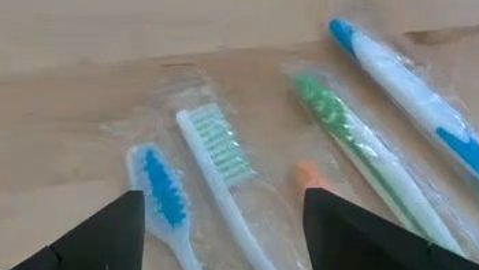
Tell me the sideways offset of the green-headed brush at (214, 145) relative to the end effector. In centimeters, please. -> left by 0.1 centimetres
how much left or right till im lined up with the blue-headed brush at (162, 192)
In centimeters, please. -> left by 1.9 centimetres
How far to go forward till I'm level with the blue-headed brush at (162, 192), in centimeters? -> 3.5 centimetres
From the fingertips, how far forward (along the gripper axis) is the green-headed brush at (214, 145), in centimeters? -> 5.4 centimetres
